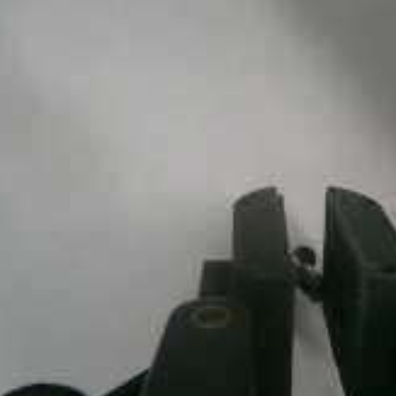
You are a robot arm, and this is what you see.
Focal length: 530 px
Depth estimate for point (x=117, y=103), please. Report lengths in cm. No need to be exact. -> 14 cm from the camera.
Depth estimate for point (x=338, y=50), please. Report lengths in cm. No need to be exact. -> 14 cm from the camera.
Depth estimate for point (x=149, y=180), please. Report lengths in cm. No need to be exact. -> 13 cm from the camera.
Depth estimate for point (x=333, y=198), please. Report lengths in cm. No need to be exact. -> 9 cm from the camera.
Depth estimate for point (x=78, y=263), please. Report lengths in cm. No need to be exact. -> 13 cm from the camera.
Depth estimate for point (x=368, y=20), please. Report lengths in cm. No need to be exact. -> 14 cm from the camera.
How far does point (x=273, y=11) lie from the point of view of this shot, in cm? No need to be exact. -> 15 cm, roughly.
